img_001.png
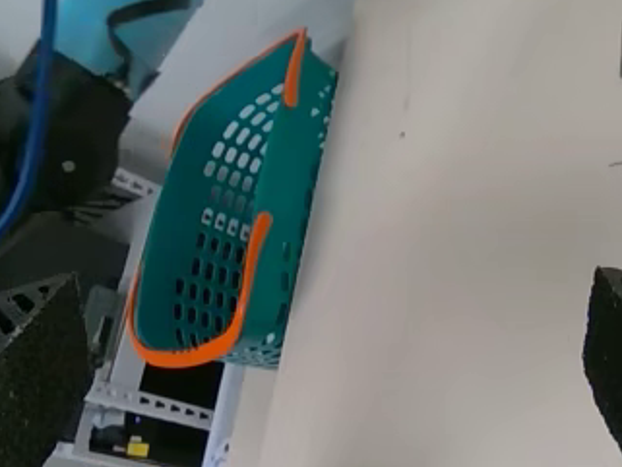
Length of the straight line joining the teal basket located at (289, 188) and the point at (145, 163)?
The distance separating the teal basket located at (289, 188) and the point at (145, 163) is roughly 88.4 centimeters.
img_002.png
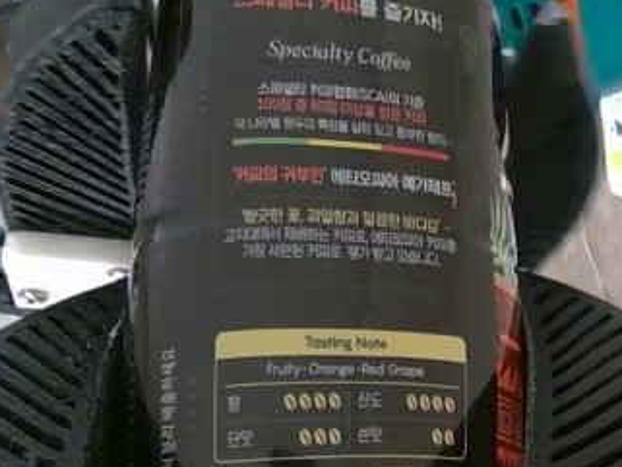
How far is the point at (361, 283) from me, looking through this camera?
The camera sees the point at (361, 283) at a depth of 9.4 centimeters.
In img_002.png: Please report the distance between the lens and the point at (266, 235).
The point at (266, 235) sits 9.6 centimeters from the camera.
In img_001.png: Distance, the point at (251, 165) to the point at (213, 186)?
Straight-line distance, the point at (251, 165) to the point at (213, 186): 6.1 centimeters.
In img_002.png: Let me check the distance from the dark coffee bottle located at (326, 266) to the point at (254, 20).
The estimated distance from the point at (254, 20) to the dark coffee bottle located at (326, 266) is 3.5 centimeters.
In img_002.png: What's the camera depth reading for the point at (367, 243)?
The point at (367, 243) appears at a camera distance of 9.6 centimeters.
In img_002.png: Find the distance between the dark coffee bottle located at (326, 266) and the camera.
Looking through the camera, the dark coffee bottle located at (326, 266) is about 9.4 centimeters away.
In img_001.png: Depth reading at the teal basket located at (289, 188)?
Relative to the camera, the teal basket located at (289, 188) sits at a depth of 79.9 centimeters.
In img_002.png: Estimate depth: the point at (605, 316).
The point at (605, 316) appears at a camera distance of 10.2 centimeters.
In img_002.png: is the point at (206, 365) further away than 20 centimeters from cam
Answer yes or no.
No.
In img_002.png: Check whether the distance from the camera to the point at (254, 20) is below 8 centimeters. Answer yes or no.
No.
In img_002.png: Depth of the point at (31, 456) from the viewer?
In camera coordinates, the point at (31, 456) has a depth of 8.5 centimeters.
